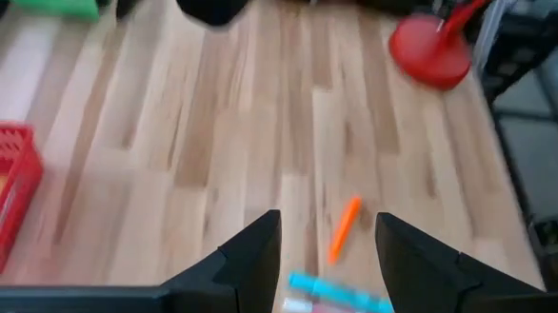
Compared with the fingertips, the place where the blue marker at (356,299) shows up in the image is lower.
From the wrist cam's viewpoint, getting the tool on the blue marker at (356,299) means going down.
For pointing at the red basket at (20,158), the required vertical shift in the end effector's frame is down.
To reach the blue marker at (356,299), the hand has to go right.
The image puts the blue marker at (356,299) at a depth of 337 millimetres.
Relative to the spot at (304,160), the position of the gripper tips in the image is lower.
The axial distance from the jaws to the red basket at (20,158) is 175 millimetres.
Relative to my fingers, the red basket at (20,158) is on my left.
